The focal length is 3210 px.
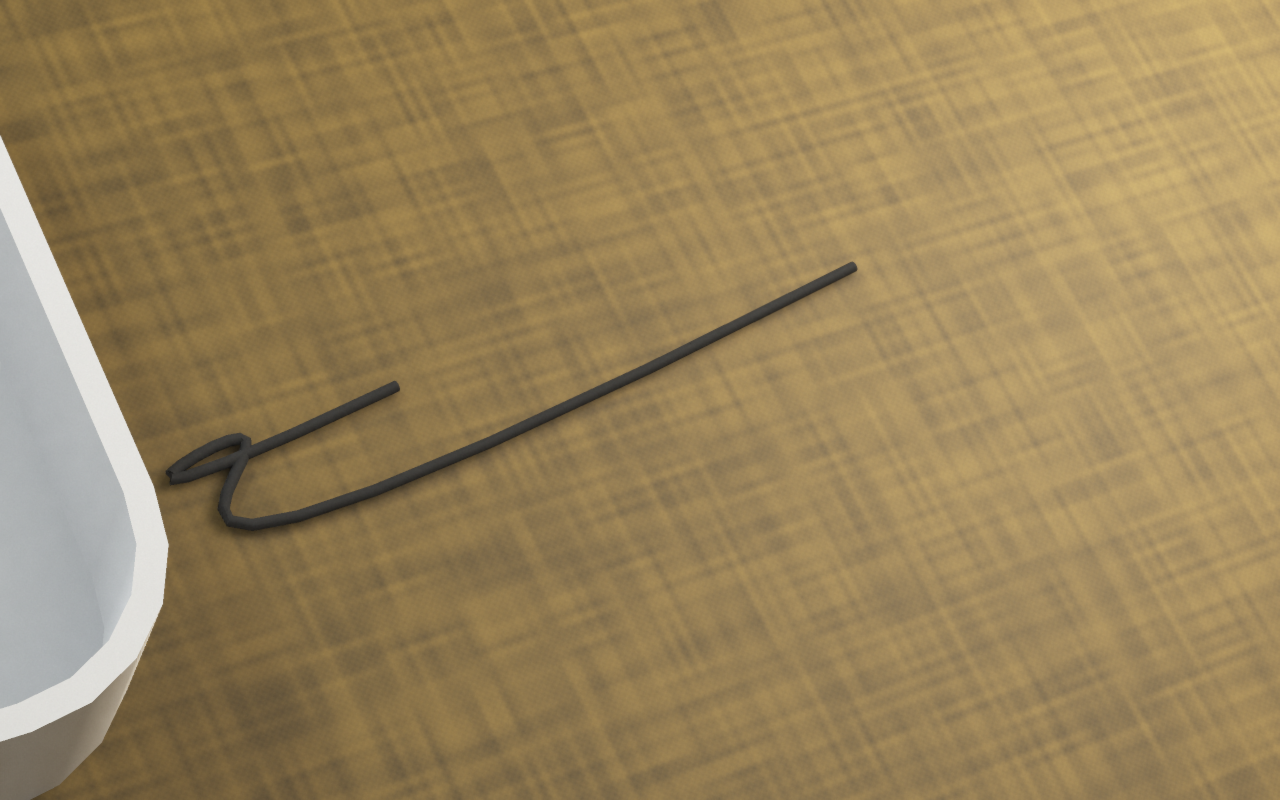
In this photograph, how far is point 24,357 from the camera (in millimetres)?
820

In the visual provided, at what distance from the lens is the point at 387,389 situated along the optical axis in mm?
871

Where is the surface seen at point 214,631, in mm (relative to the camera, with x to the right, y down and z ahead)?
(-109, 59, 824)

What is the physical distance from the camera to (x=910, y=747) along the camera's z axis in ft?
2.853

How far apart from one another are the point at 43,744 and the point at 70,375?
0.094 metres

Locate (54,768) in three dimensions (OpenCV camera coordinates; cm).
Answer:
(-14.2, 8.9, 77.6)

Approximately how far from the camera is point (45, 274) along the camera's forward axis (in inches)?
31.51

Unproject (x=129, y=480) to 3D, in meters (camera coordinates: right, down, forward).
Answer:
(-0.124, 0.020, 0.780)

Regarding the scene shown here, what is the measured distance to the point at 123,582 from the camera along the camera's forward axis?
2.579ft

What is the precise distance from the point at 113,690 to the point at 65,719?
0.057 feet

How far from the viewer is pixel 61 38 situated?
2.945ft

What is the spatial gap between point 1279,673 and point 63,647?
1.139ft

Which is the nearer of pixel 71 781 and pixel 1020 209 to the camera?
pixel 71 781

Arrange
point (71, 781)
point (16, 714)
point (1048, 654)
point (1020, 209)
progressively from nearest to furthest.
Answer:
1. point (16, 714)
2. point (71, 781)
3. point (1048, 654)
4. point (1020, 209)

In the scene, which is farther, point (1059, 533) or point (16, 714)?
point (1059, 533)

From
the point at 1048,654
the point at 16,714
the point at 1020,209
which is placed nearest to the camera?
the point at 16,714

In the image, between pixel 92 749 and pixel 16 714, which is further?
pixel 92 749

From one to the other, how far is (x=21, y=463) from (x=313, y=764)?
109 millimetres

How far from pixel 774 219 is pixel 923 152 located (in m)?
0.059

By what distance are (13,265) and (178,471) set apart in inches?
2.81

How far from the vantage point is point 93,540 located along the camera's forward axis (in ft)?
2.652

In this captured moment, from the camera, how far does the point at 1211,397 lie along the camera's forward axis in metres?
0.960

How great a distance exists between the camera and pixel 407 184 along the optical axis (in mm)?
909
